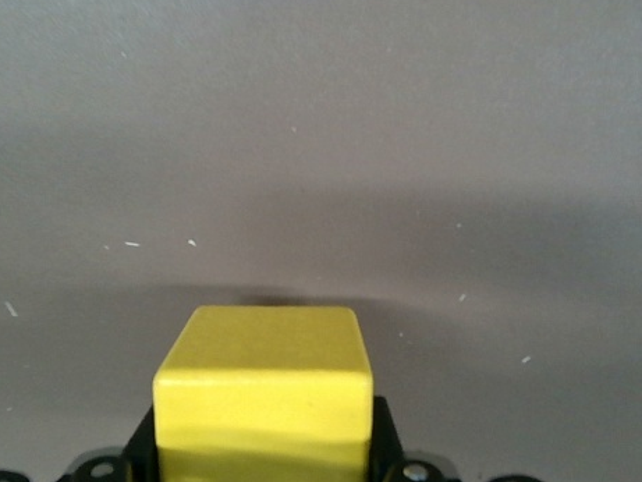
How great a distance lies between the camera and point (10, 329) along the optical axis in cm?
20.1

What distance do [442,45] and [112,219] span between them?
0.424ft

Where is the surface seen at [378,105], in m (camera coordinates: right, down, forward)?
(0.019, -0.046, 0.182)

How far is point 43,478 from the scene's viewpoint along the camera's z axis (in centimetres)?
21.6

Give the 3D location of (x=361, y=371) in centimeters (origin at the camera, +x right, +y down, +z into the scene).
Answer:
(0.9, 3.1, 12.8)

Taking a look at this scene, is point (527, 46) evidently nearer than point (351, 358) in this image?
No

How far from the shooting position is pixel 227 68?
7.07 inches

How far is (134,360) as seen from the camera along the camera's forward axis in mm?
204

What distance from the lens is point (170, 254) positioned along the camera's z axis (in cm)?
19.4

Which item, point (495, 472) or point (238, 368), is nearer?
point (238, 368)

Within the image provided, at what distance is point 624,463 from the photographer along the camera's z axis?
0.703 feet

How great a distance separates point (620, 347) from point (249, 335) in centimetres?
14.3

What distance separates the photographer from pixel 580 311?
20.0cm

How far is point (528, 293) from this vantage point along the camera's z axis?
198mm

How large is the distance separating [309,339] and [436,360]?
7.6 centimetres

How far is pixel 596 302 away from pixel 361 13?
13.3 centimetres

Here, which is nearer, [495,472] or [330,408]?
[330,408]
